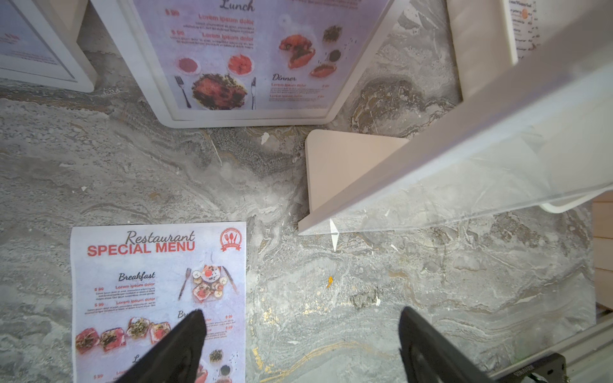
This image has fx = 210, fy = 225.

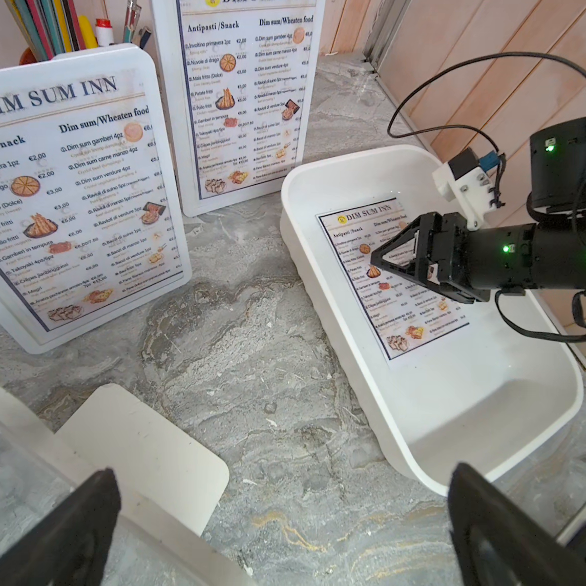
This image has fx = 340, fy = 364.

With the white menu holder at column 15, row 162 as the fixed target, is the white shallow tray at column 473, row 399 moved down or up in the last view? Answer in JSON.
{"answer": "up"}

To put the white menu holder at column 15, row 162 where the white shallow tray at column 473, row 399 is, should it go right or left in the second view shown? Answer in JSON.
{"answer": "right"}

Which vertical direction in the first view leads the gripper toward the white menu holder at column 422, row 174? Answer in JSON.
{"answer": "up"}

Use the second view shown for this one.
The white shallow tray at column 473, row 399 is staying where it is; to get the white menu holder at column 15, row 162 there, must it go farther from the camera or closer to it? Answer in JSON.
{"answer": "farther"}

